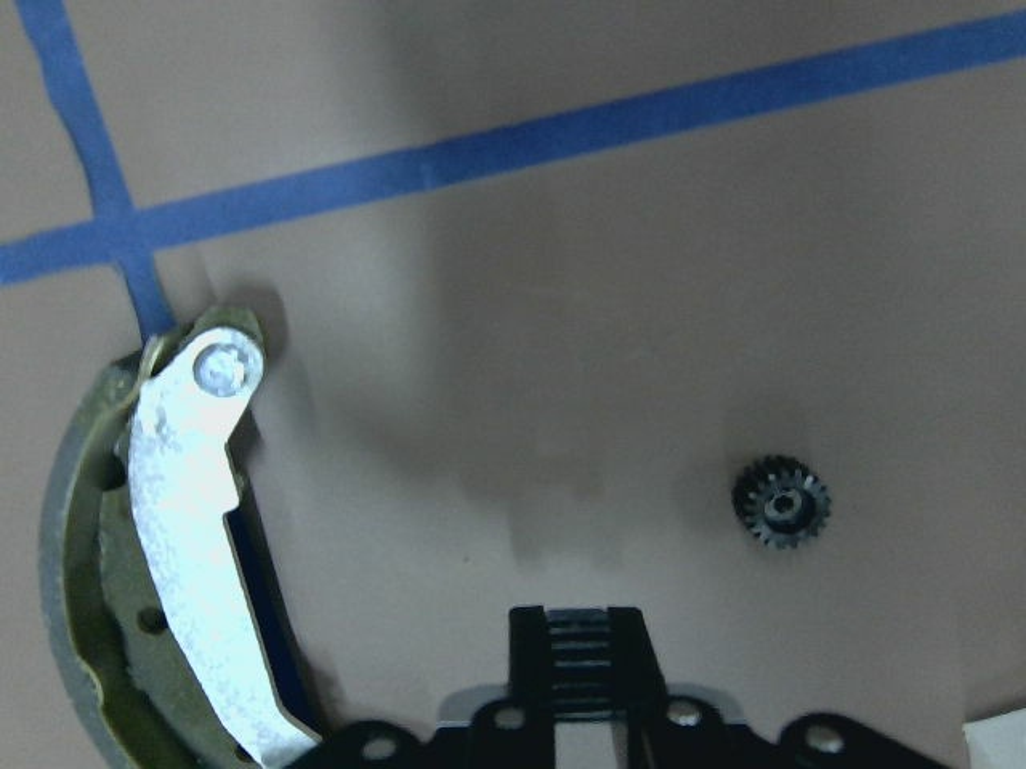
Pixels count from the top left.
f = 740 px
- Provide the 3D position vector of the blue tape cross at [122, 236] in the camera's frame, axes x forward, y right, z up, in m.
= (0.169, -0.090, 0.034)
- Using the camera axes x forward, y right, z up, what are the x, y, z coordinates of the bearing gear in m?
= (0.185, 0.066, -0.028)
